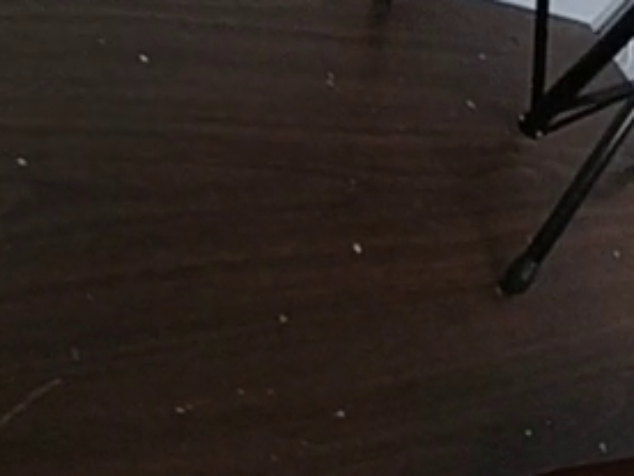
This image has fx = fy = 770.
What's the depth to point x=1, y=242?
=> 35.1 cm from the camera.
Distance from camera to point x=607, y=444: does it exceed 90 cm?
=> no
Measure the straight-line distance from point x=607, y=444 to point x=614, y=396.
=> About 4.4 cm, straight-line.
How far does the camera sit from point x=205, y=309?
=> The depth is 38.5 cm.
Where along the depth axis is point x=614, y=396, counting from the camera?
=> The camera is 50.1 cm from point x=614, y=396.
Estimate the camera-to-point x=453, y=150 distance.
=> Somewhere near 57.3 cm.
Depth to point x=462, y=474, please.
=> Roughly 40.0 cm.
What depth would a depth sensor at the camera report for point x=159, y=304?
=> I'd estimate 37.4 cm.
